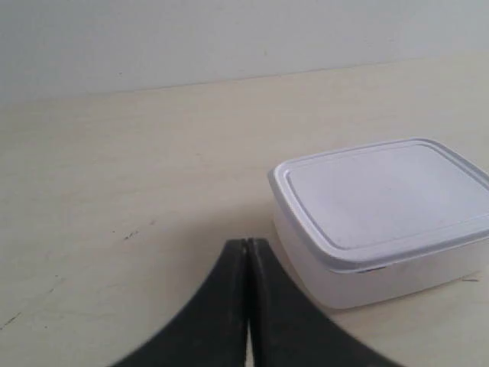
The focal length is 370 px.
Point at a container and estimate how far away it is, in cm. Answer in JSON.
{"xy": [382, 215], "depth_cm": 30.1}
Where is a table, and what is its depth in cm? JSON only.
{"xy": [131, 233], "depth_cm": 37.4}
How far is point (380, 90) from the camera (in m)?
0.638
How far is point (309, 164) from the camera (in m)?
0.357
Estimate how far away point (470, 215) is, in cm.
29.5
